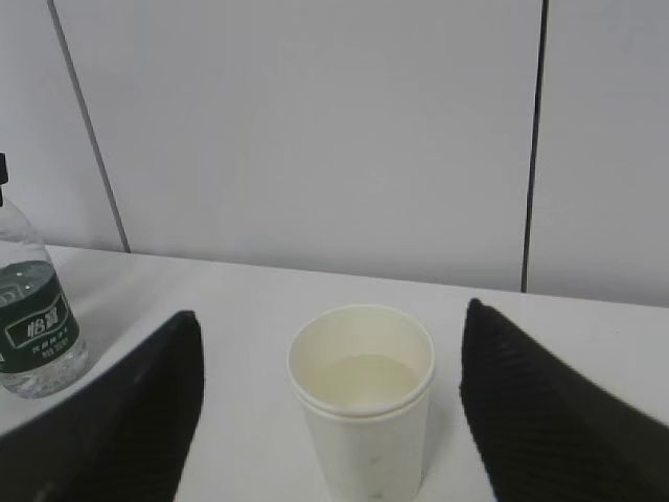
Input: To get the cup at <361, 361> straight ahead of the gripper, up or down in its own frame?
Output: Down
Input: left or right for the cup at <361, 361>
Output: Right
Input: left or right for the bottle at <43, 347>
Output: Left
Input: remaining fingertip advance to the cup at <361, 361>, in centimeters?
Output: 13.8 centimeters
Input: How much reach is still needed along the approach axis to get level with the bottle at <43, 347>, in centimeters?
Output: 20.1 centimeters
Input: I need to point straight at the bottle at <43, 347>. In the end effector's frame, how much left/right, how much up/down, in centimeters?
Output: Left: 19.8 centimeters, down: 15.0 centimeters
